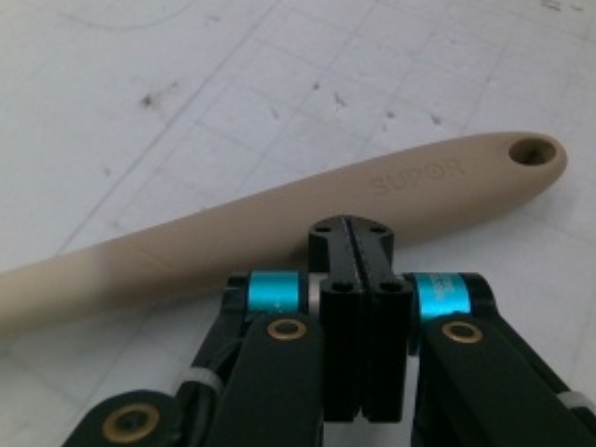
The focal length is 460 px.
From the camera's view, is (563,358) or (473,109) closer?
(563,358)

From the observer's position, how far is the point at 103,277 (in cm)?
9.2

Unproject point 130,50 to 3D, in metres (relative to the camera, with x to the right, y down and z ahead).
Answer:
(-0.055, -0.057, 0.154)

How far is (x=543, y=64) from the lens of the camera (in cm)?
15.4

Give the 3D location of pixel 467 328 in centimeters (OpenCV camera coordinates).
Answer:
(2.5, 1.6, 6.8)

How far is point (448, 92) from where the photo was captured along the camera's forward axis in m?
0.147

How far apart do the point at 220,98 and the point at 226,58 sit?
0.018m

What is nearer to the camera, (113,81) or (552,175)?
(552,175)

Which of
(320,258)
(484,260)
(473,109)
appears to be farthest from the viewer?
(473,109)

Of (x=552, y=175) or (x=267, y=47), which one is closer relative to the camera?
(x=552, y=175)

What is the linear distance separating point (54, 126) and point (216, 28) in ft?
0.204

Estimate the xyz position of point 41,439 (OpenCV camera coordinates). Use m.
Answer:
(-0.055, 0.046, 0.098)

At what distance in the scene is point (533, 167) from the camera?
10.4 centimetres

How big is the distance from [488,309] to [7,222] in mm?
120

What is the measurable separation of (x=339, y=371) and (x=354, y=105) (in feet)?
0.305

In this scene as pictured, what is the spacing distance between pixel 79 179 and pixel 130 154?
0.016 m

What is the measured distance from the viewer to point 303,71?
151mm

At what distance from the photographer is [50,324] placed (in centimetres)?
10.7

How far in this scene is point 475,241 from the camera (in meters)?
0.122

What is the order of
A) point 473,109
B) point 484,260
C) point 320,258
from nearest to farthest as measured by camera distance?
point 320,258
point 484,260
point 473,109

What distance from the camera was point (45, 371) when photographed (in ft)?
0.343

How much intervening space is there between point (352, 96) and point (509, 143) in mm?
55

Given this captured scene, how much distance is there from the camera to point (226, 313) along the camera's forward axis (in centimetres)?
7.6
